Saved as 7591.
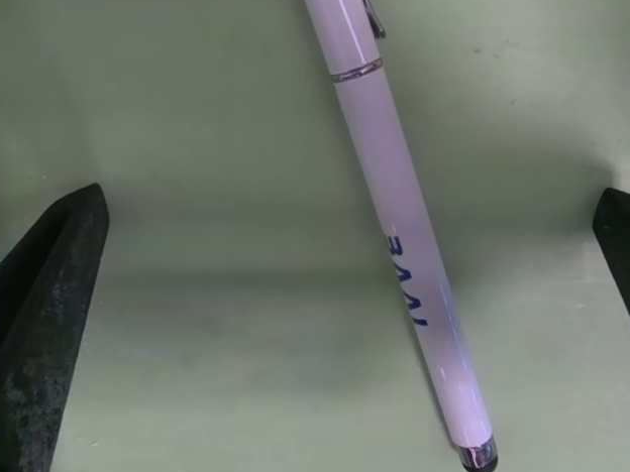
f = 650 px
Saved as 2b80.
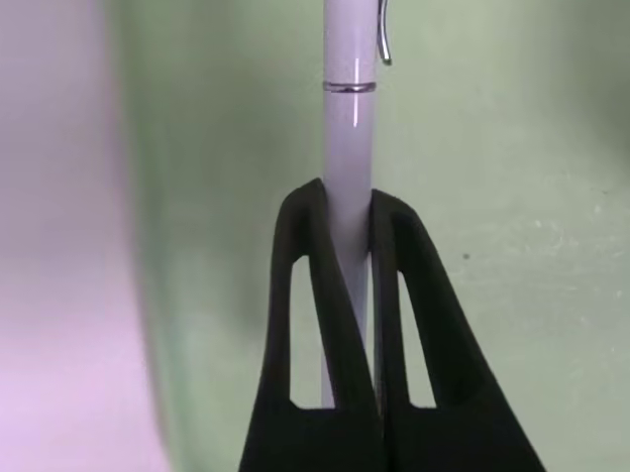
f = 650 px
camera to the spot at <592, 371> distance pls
20 cm, roughly.
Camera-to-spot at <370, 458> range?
Around 8 cm.
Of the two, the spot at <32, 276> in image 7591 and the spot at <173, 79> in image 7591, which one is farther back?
The spot at <173, 79> in image 7591 is more distant.
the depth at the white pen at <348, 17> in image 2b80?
13 cm from the camera.
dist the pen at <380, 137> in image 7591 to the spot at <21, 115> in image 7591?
7 cm or so.
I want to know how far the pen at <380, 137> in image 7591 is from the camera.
The pen at <380, 137> in image 7591 sits about 12 cm away.
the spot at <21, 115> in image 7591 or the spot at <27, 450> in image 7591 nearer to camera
Pretty sure it's the spot at <27, 450> in image 7591.
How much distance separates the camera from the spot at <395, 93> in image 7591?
Somewhere near 12 cm.
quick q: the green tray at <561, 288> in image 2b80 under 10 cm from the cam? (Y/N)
N.
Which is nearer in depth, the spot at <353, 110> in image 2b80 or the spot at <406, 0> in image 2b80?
I'd say the spot at <353, 110> in image 2b80.
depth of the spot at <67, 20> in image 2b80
It's roughly 17 cm from the lens.
